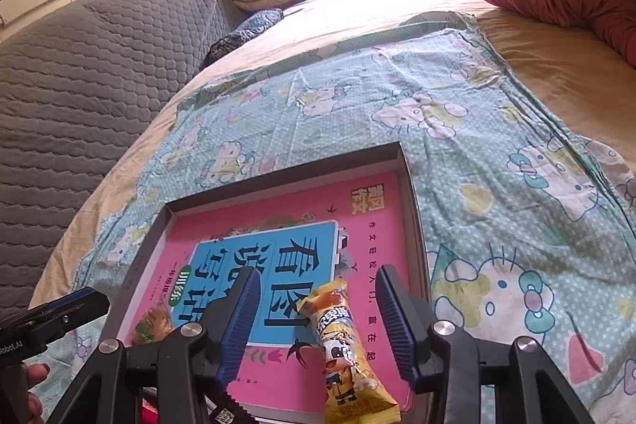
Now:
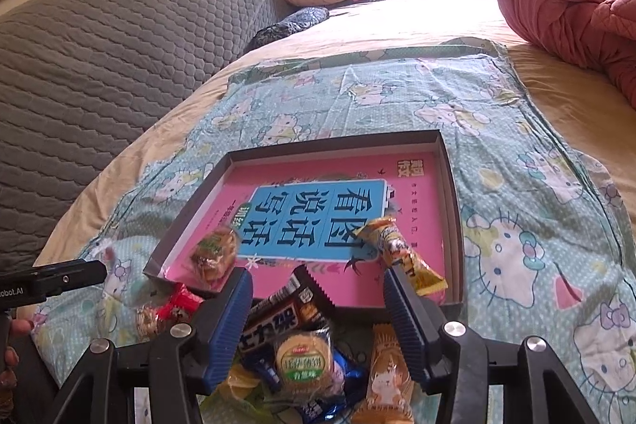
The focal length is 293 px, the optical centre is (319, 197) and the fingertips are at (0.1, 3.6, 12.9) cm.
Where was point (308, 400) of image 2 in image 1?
out of view
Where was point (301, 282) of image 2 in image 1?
[218, 403]
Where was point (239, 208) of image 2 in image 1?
[180, 273]
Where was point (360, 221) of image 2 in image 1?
[305, 286]
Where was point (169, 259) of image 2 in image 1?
[120, 337]
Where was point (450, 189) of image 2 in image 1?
[414, 227]
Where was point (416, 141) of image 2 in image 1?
[372, 161]
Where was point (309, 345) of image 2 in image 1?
out of view
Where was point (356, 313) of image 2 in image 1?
out of view
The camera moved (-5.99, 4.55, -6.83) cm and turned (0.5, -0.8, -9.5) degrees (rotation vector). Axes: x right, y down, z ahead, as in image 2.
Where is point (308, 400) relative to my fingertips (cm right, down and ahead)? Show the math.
Match in image 1: out of view, so can't triangulate
Depth by eye ≈ 14.5 cm
Right of the camera ≈ -0.7 cm
Down from the camera ≈ 12.2 cm
Offset = (right, down, depth) - fingertips = (-0.7, 12.2, 14.5) - (0.1, 3.6, 12.9) = (-0.8, 8.6, 1.6) cm
Would the fingertips close on that exact spot? no
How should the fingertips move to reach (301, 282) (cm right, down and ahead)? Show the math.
Match in image 1: (218, 403)
Lens distortion: too large to triangulate
Depth by eye ≈ 19.2 cm
Right of the camera = (x - centre x) · depth / focal length = (301 - 319) · 19.2 / 293 = -1.2 cm
Down from the camera = (y - centre y) · depth / focal length = (282 - 197) · 19.2 / 293 = 5.6 cm
Offset = (right, down, depth) - fingertips = (-1.2, 5.6, 19.2) - (0.1, 3.6, 12.9) = (-1.3, 2.0, 6.3) cm
Would the fingertips close on that exact spot? no
